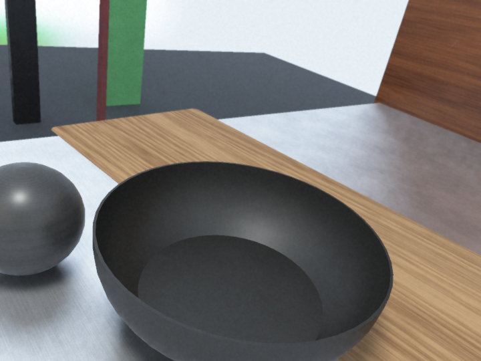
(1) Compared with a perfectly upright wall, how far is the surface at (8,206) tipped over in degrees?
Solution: 41
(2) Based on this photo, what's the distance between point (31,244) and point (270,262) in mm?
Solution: 154
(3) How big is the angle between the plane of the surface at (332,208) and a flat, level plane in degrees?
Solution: 85
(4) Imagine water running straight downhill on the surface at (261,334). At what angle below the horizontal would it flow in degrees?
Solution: 0
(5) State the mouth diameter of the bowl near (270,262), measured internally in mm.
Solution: 166
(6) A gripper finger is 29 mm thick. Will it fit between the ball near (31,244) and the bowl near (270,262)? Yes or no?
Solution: no
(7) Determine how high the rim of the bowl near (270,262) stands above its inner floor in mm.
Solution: 49
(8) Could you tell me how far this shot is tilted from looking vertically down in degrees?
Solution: 63
